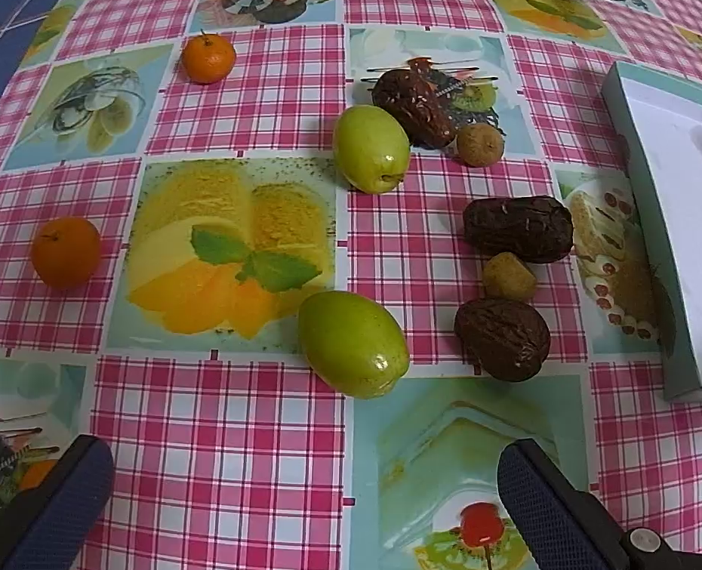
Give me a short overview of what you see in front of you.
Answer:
A table is covered with a pink and white checked cloth printed with pictures of food. Several fruits are spread out on it, including small orange ones, smooth oval ones and dark wrinkled ones. Part of a pale box or tray shows at the right, and your two dark gripper fingers reach in from the bottom.
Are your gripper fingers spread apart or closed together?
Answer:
Spread apart
How much distance separates the camera from the tabletop at (217, 451), in centimetres?
Answer:
It's roughly 18.7 cm from the lens.
Range to the point at (503, 277), in centimetres?
Answer:
Around 20.6 cm.
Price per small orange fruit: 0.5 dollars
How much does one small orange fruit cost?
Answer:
0.5 dollars
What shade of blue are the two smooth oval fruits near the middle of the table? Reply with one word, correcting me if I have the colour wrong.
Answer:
Green
Estimate the distance between the camera and the point at (694, 308). (Unit: centimetres)
Answer:
It's roughly 21.9 cm from the lens.
